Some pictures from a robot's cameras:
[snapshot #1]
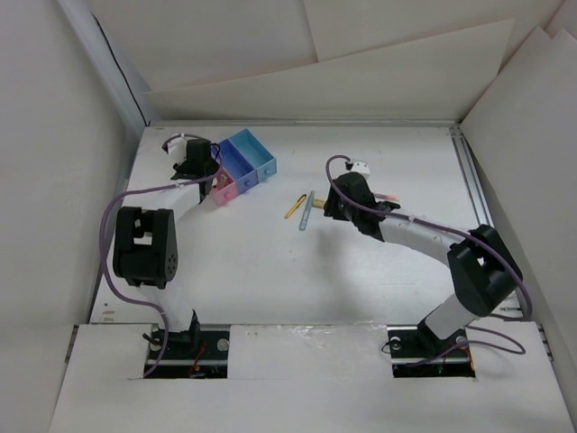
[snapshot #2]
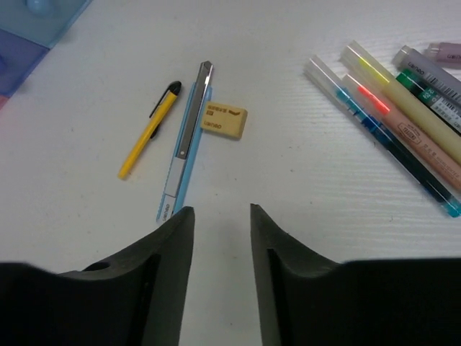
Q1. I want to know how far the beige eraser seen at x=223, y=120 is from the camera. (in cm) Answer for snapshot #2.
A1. 21.8 centimetres.

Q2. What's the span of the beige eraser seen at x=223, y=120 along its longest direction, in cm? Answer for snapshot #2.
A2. 3.4 centimetres.

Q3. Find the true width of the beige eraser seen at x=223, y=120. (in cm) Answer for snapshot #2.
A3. 2.4 centimetres.

